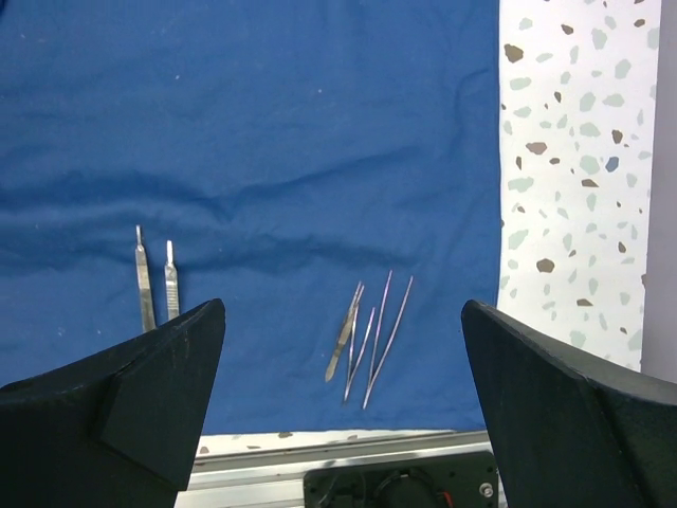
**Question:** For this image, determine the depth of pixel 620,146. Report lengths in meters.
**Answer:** Estimated at 0.40 m.

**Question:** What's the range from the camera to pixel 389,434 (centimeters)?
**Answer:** Somewhere near 42 cm.

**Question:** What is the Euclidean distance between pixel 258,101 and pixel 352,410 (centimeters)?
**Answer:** Just about 30 cm.

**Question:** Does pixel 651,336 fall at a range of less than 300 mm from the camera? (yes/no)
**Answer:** No

